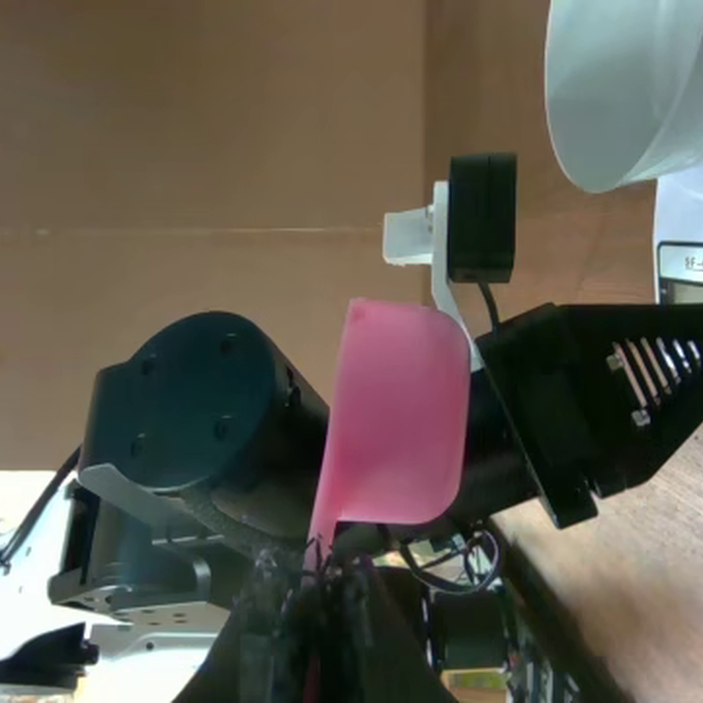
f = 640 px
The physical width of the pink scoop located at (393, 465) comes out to one inch.
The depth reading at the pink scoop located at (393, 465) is four inches.
